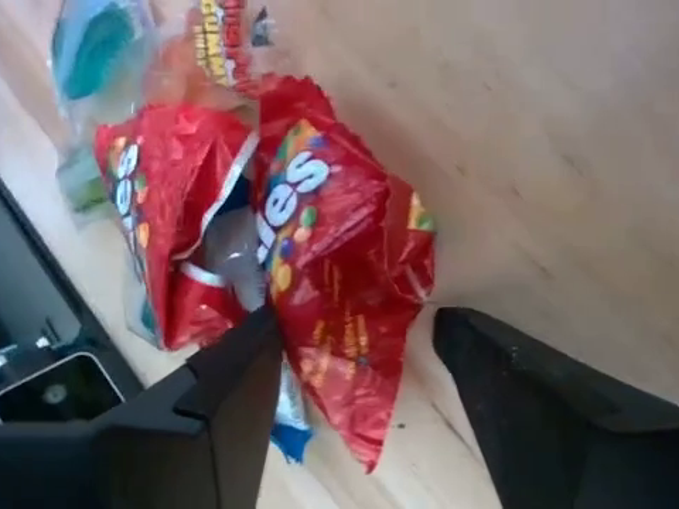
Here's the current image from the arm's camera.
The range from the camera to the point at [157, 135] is 11 cm.
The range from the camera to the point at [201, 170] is 10 cm.
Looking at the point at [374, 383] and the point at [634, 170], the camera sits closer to the point at [634, 170].
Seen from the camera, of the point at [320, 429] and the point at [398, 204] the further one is the point at [320, 429].
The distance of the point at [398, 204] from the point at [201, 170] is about 4 cm.
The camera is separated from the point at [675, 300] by 8 cm.
